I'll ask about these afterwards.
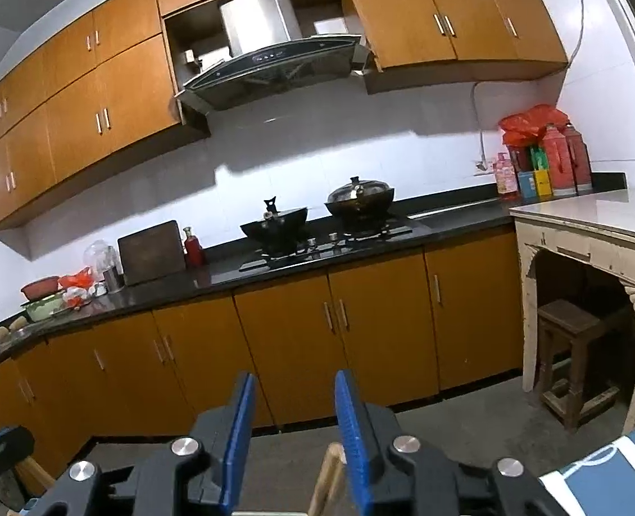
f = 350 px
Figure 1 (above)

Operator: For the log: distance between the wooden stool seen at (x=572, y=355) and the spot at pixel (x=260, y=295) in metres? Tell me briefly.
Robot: Approximately 1.18 m.
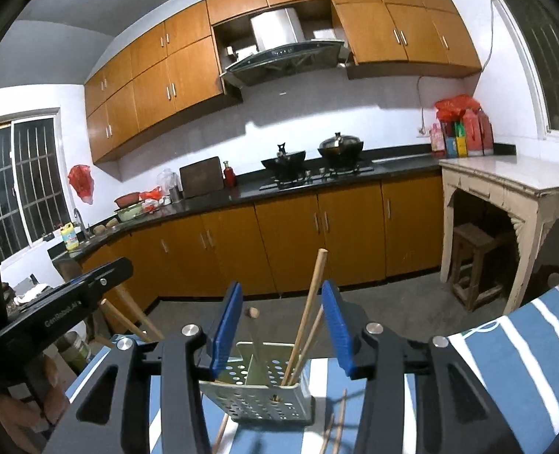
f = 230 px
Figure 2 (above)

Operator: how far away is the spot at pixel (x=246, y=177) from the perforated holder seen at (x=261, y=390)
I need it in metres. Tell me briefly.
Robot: Straight line: 1.81 m.
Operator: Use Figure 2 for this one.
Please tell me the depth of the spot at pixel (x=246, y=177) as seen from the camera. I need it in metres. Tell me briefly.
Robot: 1.88 m or so.
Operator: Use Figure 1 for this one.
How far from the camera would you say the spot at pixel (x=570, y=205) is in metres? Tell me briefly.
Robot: It's 1.04 m away.
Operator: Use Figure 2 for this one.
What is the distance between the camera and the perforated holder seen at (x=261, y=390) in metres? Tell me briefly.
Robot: Roughly 0.19 m.
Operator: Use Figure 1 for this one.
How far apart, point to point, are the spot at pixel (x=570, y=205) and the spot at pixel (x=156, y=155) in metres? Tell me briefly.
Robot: Just about 2.03 m.
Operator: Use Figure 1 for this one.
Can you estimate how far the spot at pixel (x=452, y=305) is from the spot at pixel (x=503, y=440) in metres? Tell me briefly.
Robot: roughly 0.59 m
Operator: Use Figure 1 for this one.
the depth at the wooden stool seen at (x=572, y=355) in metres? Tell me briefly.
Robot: Maybe 0.90 m.
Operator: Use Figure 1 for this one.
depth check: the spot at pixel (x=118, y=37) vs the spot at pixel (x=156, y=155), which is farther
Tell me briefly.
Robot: Probably the spot at pixel (x=156, y=155).
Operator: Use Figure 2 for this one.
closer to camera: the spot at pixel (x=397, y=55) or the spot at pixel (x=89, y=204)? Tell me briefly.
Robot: the spot at pixel (x=397, y=55)
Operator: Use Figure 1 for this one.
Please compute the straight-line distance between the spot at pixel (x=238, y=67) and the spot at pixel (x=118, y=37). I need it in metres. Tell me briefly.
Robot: The distance is about 0.78 m.
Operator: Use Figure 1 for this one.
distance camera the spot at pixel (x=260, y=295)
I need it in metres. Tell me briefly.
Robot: Close to 1.33 m.
